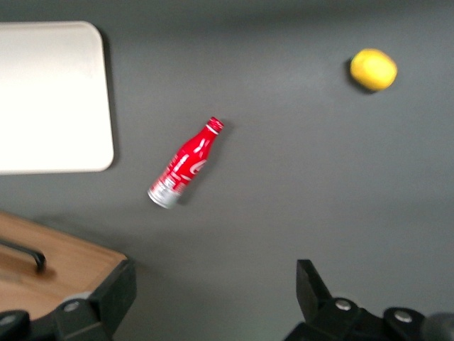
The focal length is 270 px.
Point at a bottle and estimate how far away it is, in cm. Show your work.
Pixel: (188, 161)
Edges: (156, 203), (220, 120)
Span in the image = √((220 - 156)² + (203 - 120)²) = 105 px
Actual span ≈ 18.5 cm
Depth = focal length · actual span / span in the image = 270 · 18.5 / 105 = 47.6 cm
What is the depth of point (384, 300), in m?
0.571
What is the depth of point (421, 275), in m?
0.562
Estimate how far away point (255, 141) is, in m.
0.517
